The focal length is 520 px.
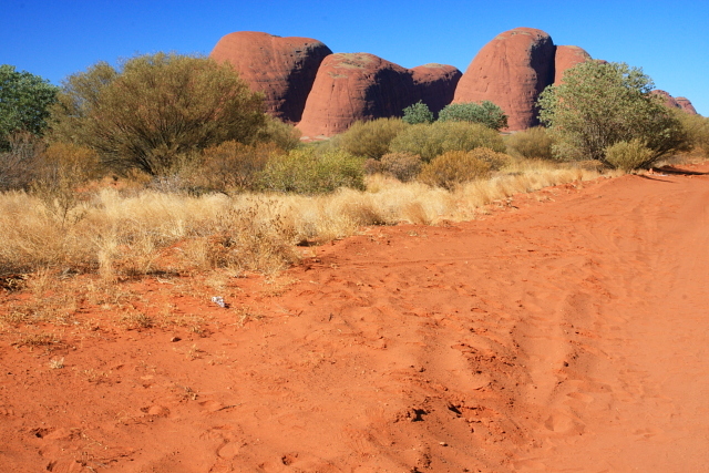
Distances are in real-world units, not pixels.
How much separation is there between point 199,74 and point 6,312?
13.0m

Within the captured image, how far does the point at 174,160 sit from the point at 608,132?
18.0 metres

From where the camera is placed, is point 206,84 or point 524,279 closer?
point 524,279

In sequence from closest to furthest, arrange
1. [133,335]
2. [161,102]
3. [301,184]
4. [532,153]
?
1. [133,335]
2. [301,184]
3. [161,102]
4. [532,153]

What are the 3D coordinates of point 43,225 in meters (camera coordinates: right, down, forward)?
(-3.82, -0.14, 6.39)

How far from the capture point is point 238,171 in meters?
13.4

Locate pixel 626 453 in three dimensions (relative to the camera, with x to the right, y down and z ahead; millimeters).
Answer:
(1705, 1361, 3254)

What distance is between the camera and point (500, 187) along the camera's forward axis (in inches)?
569

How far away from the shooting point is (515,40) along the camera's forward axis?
6297 cm

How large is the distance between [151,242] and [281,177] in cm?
599

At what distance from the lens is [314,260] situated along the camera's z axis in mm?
6762

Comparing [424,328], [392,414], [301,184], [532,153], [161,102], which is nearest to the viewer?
[392,414]

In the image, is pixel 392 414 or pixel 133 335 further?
pixel 133 335

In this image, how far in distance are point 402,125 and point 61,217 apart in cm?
2154

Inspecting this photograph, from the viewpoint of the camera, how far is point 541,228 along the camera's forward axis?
33.3ft

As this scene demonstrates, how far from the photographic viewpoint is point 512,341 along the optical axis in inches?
189

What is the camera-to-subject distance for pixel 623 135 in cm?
2244

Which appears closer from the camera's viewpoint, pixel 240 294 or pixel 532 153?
pixel 240 294

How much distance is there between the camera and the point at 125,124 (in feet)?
50.7

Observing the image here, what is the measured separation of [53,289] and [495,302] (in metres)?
4.51

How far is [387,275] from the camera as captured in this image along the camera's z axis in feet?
21.1

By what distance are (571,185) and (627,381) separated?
13.6 meters

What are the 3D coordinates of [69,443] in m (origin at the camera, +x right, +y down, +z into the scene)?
(-1.48, 1.07, 2.69)
